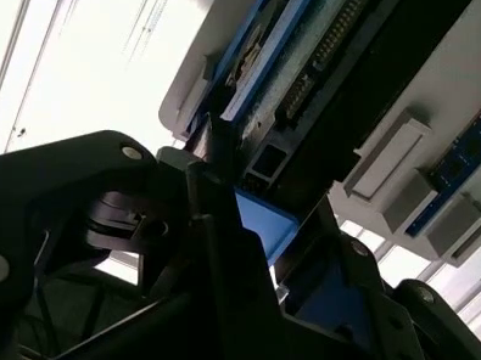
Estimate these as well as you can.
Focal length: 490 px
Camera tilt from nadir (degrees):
28°
